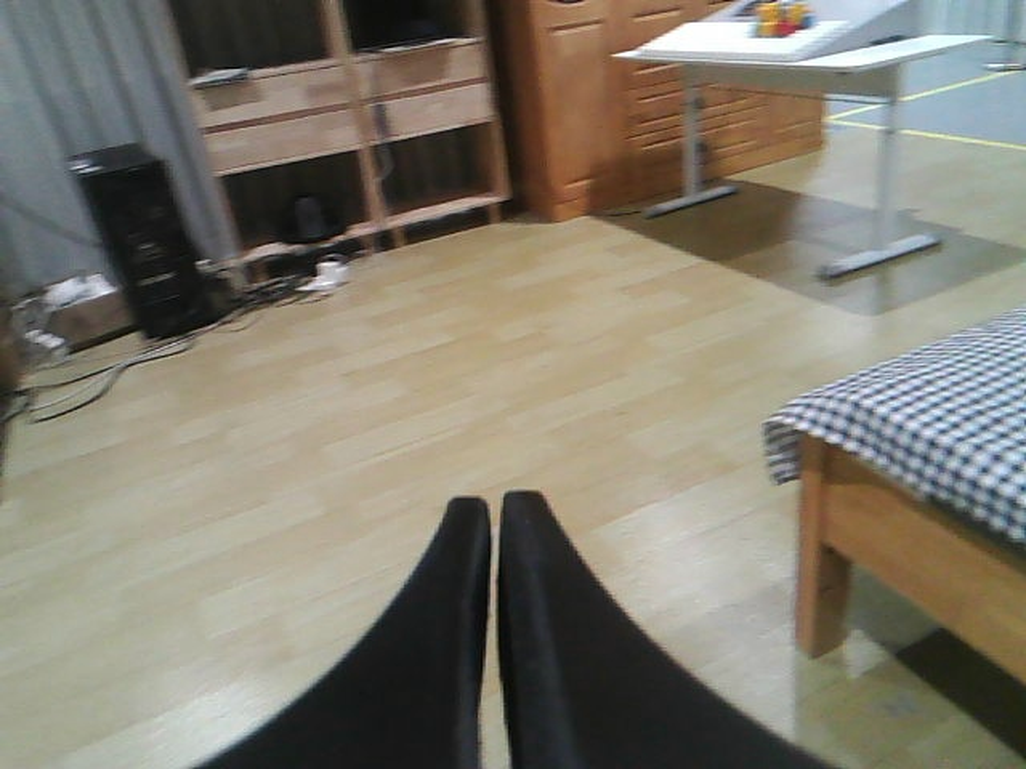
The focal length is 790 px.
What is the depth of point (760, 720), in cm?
113.5
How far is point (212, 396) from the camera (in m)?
2.315
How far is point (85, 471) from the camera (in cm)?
202.6
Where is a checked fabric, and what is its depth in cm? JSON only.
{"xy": [935, 415], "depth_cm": 92.0}
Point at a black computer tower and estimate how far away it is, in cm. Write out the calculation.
Pixel: (125, 183)
Edge pixels: (109, 148), (187, 331)
Apparent span = √((187 - 109)² + (331 - 148)²) = 199 px
Actual span ≈ 69.5 cm
Depth = focal length × actual span / apparent span = 790 × 69.5 / 199 = 275.9 cm
